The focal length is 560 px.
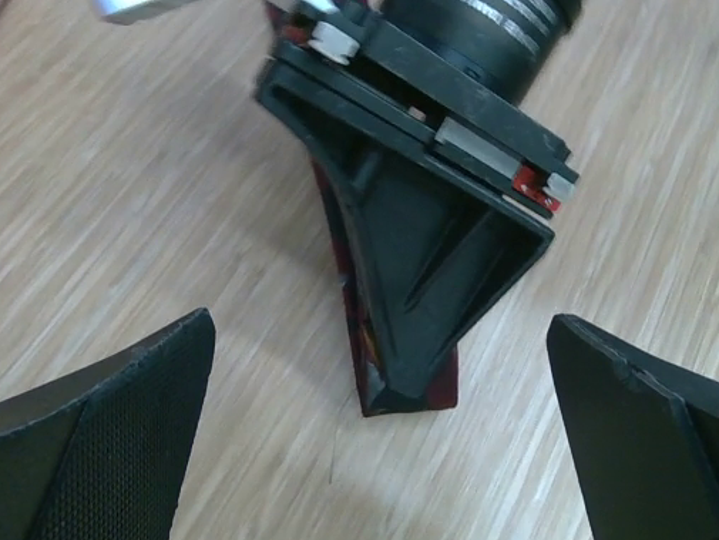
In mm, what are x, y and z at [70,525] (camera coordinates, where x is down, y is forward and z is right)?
(39, 89, -44)

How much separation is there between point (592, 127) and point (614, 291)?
92mm

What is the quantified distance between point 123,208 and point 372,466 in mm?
161

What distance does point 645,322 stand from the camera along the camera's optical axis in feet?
0.828

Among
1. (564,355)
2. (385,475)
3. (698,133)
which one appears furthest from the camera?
(698,133)

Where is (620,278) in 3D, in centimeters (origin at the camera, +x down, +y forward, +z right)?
(0.4, 26.0, 12.5)

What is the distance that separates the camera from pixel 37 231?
259mm

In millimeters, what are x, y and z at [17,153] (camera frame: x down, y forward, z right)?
(-55, 271, -160)

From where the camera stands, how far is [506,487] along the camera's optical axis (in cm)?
22.9

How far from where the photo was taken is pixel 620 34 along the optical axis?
31.0 centimetres

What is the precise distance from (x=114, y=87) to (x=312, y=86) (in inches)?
7.18

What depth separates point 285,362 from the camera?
24.3 cm

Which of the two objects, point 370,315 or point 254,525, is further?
point 254,525

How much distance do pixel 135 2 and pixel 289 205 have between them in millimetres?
127

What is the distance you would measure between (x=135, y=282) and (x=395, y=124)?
0.154m

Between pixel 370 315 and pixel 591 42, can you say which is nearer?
pixel 370 315

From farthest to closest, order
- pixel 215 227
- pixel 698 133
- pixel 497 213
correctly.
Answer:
1. pixel 698 133
2. pixel 215 227
3. pixel 497 213

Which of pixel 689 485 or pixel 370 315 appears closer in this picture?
pixel 689 485

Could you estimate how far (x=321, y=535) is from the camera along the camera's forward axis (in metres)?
0.221

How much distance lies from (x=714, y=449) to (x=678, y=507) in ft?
0.048

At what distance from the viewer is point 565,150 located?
16.1cm

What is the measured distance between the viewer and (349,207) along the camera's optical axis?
167 millimetres

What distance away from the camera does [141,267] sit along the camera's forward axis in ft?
0.836
